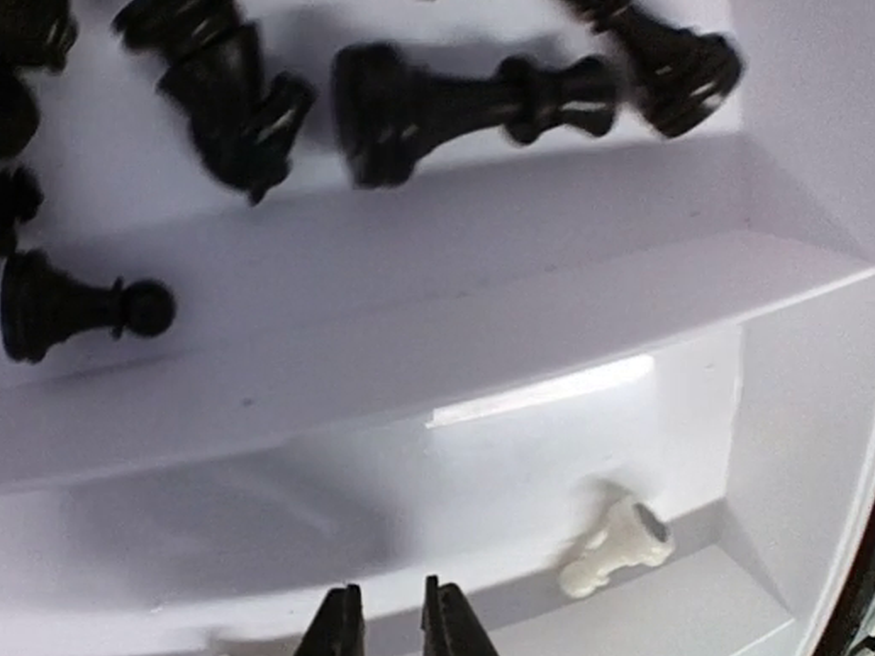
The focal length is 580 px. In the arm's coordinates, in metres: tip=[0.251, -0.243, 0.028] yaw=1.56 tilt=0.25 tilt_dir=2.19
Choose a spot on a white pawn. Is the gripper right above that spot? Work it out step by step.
White pawn: pixel (629, 536)
Going straight down, the gripper lands at: (383, 572)
Offset right in the picture ≈ 0.050 m
Offset up in the picture ≈ 0.002 m
Picture right, in the arm's axes = (cos(yaw), sin(yaw)) = (cos(1.56), sin(1.56)) = (0.011, 1.000)
Picture up, in the arm's axes = (-sin(yaw), cos(yaw)) = (-1.000, 0.011)
Move = offset right × picture right + offset up × picture up = 0.050 × (0.011, 1.000) + 0.002 × (-1.000, 0.011) = (-0.001, 0.050) m
New position = tip + move = (0.251, -0.243) + (-0.001, 0.050) = (0.250, -0.193) m
Distance to move = √((-0.001)² + 0.050²) = 0.050 m
Lined up (within 0.02 m)? 0.050 ≥ 0.02, so no
